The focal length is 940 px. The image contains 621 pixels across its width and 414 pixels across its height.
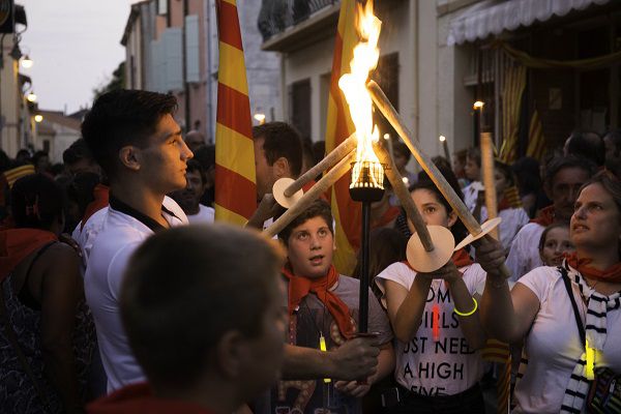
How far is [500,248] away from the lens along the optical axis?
318cm

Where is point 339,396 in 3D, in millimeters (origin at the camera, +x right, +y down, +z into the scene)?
(119, 764, 3773)

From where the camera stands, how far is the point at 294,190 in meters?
3.13

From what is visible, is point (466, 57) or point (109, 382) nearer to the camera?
point (109, 382)

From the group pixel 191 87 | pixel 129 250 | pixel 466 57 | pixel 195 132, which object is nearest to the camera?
pixel 129 250

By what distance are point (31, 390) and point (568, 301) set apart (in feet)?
7.62

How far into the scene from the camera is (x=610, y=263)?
385cm

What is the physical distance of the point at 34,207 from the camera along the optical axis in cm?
451

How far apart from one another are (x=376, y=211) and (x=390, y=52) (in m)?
9.54

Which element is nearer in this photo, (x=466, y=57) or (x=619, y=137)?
(x=619, y=137)

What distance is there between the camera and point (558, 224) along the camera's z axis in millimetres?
5277

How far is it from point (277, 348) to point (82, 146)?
6.32 metres

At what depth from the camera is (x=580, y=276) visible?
3812mm

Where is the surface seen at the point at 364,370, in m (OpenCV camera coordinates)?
(0.16, 0.49, 2.81)

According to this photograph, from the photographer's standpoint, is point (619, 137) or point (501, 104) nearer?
point (619, 137)

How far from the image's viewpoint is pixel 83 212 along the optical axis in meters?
6.50

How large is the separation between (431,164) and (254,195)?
153 cm

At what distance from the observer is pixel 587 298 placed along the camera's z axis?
3723mm

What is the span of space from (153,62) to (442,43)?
2920 cm

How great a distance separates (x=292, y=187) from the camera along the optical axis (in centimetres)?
311

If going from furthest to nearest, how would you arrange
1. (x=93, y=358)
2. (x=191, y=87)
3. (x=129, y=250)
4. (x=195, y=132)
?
(x=191, y=87)
(x=195, y=132)
(x=93, y=358)
(x=129, y=250)

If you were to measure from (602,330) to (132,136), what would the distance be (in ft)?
6.37

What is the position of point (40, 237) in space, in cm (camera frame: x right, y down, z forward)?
(-124, 14, 430)
